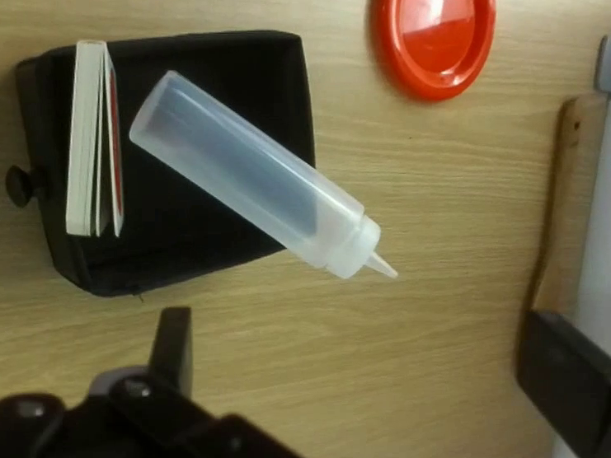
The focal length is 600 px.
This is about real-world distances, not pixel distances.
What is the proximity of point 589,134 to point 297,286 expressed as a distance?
392 mm

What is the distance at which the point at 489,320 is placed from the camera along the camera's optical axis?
65.6cm

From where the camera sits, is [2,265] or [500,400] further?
[500,400]

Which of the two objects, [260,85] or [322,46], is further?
[322,46]

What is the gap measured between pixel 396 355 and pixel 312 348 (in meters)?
0.10

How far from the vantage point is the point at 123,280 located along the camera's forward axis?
352 mm

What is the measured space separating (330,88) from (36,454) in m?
0.42

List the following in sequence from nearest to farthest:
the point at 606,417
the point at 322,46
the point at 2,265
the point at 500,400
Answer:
the point at 606,417 < the point at 2,265 < the point at 322,46 < the point at 500,400

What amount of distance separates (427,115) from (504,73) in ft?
0.34

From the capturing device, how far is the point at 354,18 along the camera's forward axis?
48.8 centimetres

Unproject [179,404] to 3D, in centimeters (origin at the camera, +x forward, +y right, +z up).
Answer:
(10.8, -2.3, -3.2)

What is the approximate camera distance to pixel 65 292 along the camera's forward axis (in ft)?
1.26

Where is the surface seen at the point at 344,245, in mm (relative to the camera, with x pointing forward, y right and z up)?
(376, 23, -10)

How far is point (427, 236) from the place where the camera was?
57.8cm

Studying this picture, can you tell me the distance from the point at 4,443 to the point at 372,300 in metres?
0.47

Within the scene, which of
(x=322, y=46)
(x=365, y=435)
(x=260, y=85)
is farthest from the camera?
(x=365, y=435)

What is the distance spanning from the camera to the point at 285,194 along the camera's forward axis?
36.3 centimetres

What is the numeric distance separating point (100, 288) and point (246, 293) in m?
0.15

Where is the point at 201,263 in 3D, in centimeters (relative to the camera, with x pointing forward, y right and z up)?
(38.1, -6.7, -2.2)

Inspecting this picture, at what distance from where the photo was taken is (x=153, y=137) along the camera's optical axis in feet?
1.16

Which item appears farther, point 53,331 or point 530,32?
point 530,32

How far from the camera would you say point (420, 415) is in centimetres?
61.5

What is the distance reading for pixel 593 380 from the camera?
134 mm
